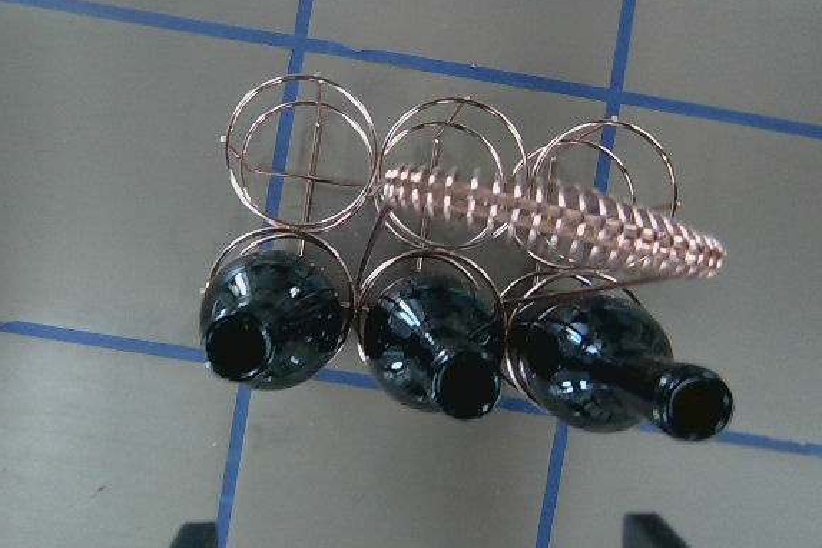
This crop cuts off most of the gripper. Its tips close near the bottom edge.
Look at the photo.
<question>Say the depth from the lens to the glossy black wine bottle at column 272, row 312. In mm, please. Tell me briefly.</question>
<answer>Depth: 250 mm.</answer>
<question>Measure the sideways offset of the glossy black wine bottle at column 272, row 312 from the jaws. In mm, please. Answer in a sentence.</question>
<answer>My estimate is 48 mm to the left.</answer>
